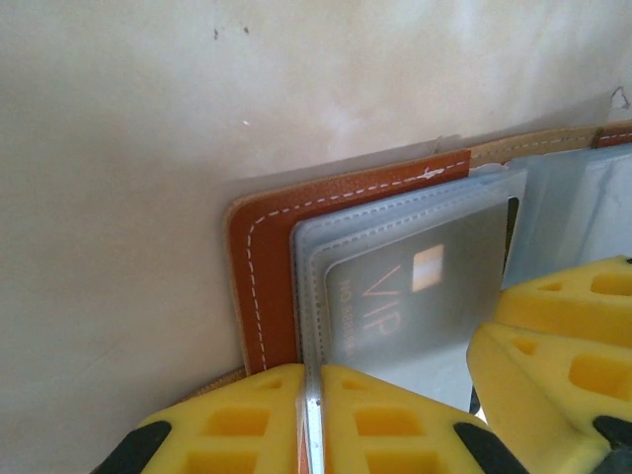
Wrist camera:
depth of the spot at 539,155	9.9 cm.
the spot at 296,108 depth	6.7 cm.
sensor-to-spot at 537,191 distance	9.9 cm.
the spot at 559,396 camera range	7.3 cm.
the spot at 264,345 depth (from camera)	8.1 cm.
the spot at 537,191 → the spot at 559,396 length	5.1 cm.
